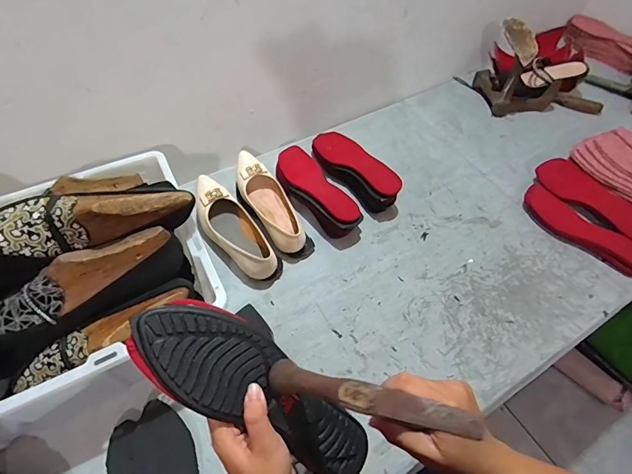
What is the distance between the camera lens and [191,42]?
651 mm

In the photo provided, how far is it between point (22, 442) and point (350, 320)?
516mm

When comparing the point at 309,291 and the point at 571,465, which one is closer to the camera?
the point at 309,291

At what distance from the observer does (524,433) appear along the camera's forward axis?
1.210 meters

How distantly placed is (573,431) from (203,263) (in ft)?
4.433

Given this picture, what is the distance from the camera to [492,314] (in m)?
0.663

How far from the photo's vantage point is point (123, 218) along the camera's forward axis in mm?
480

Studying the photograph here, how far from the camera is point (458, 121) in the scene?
99.3 centimetres

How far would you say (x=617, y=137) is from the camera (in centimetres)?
86.8

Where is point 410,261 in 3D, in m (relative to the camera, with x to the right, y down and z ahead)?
(0.181, 0.046, 0.733)

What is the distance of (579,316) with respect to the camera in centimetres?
65.8

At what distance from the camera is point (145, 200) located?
0.485 meters

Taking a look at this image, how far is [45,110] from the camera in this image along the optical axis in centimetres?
61.4

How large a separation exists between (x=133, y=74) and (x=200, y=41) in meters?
0.125

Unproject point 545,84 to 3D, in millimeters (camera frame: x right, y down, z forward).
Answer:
(609, -405, 1012)

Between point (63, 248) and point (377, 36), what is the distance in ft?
2.541

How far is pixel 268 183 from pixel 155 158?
0.232m

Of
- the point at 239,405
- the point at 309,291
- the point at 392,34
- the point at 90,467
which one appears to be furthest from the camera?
the point at 392,34

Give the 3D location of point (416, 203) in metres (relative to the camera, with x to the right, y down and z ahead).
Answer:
(0.217, -0.073, 0.825)

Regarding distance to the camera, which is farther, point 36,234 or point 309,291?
point 309,291

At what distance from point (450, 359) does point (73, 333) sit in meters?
0.548

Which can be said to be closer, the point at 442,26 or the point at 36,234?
the point at 36,234

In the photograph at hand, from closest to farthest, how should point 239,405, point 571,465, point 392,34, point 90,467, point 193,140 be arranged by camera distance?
1. point 239,405
2. point 90,467
3. point 193,140
4. point 392,34
5. point 571,465
